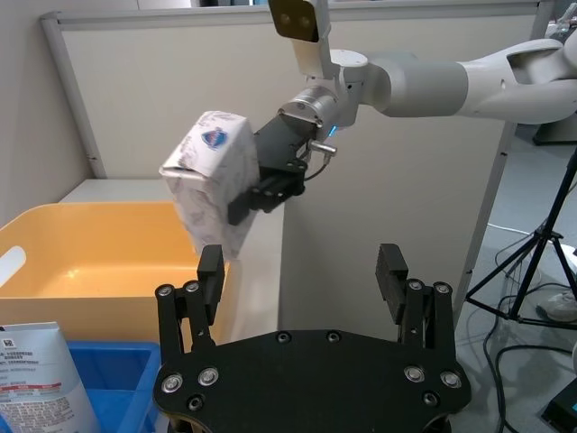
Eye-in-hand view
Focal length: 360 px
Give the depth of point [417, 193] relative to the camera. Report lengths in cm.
83.9
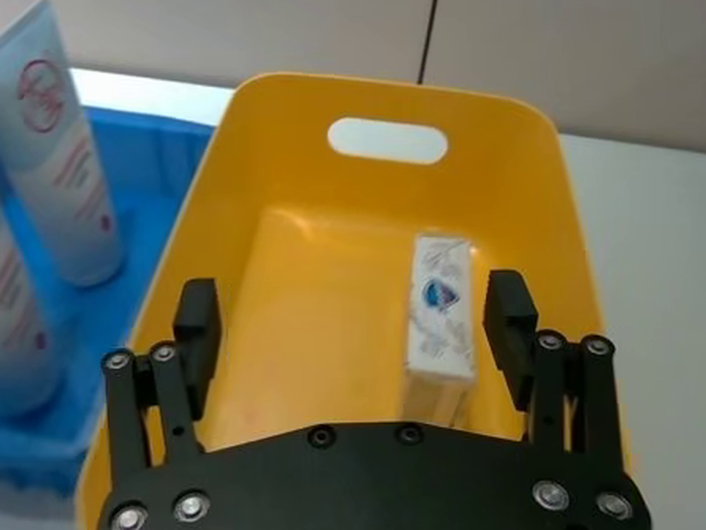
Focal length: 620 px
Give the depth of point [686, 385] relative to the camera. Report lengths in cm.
42.2
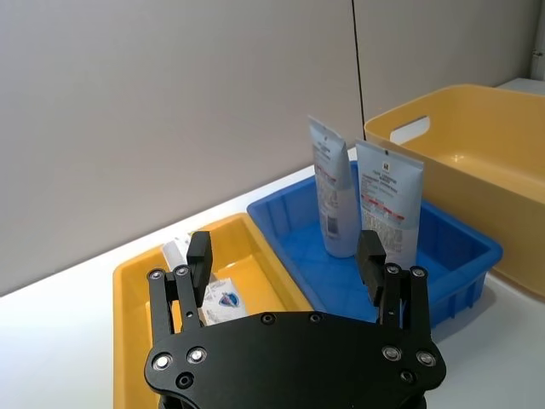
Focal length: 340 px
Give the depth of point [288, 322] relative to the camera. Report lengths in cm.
11.7
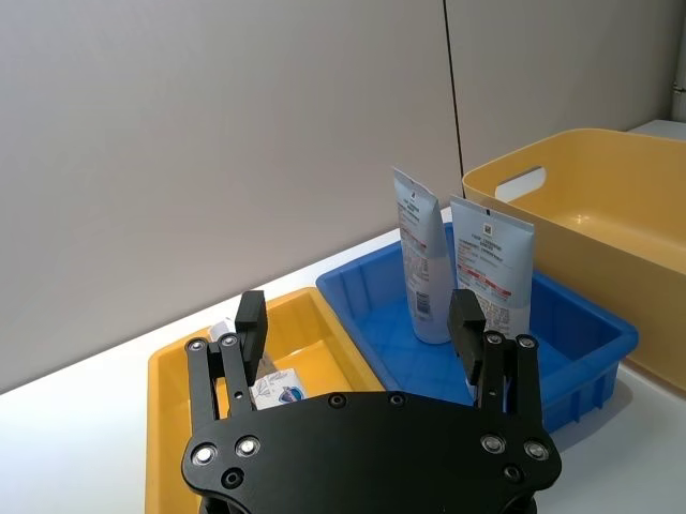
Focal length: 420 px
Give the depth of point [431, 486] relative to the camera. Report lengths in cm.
9.5
